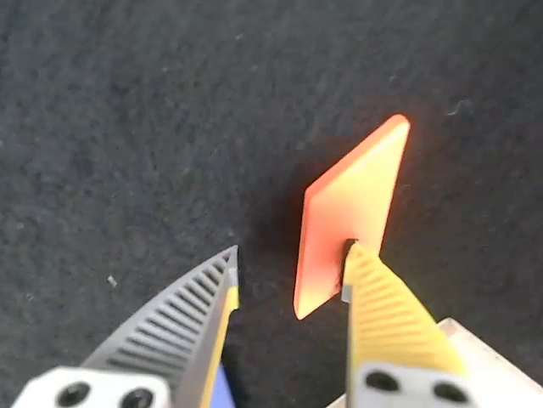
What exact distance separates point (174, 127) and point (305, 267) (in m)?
0.060

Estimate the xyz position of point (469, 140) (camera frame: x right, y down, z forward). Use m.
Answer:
(0.058, -0.018, 0.112)

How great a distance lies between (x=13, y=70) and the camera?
0.101 meters

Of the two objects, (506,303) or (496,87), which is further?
(506,303)

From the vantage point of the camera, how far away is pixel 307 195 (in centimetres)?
11.6

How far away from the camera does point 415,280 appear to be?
134 millimetres

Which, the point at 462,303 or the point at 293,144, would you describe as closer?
the point at 293,144

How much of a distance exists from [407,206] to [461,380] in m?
0.058

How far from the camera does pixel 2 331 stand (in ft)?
0.465

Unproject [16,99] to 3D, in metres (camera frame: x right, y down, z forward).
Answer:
(-0.069, -0.028, 0.105)

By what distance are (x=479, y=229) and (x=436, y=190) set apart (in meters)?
0.022

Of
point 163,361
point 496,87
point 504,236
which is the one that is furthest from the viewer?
point 504,236

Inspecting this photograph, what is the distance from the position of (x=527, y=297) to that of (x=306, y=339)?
82 millimetres

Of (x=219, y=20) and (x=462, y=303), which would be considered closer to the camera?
(x=219, y=20)

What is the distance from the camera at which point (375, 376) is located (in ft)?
0.250

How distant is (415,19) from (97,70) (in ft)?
0.273

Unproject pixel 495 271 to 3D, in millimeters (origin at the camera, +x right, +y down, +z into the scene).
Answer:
(78, 23, 134)

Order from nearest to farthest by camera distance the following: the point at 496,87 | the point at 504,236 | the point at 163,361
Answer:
the point at 163,361
the point at 496,87
the point at 504,236

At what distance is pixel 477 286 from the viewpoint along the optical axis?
0.136 m

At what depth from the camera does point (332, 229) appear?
0.121 m

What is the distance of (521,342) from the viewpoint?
14.8 centimetres

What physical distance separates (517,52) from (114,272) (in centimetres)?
13.7

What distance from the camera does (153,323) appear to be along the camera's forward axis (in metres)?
0.092
